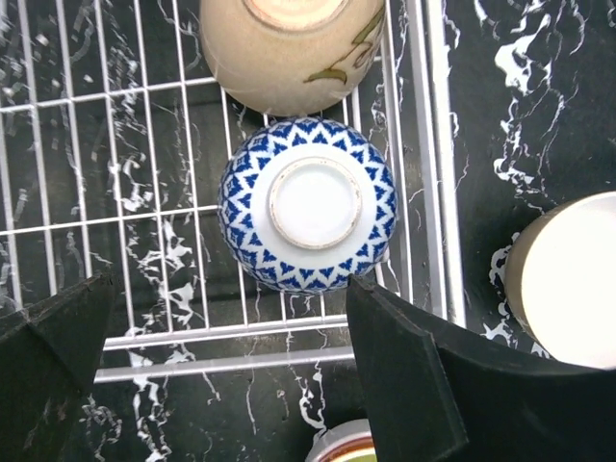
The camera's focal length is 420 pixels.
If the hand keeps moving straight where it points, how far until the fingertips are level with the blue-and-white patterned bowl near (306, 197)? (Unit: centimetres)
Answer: About 7.3 centimetres along the axis.
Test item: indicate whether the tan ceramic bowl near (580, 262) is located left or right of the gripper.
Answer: My answer: right.
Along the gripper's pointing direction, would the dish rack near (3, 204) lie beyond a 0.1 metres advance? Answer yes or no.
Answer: Yes
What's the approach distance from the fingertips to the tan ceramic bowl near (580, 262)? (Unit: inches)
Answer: 3.5 inches or so.
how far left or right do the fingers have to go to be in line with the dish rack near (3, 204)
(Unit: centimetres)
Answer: Close to 18.9 centimetres left.
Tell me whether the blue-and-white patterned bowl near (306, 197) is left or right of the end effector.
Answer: right
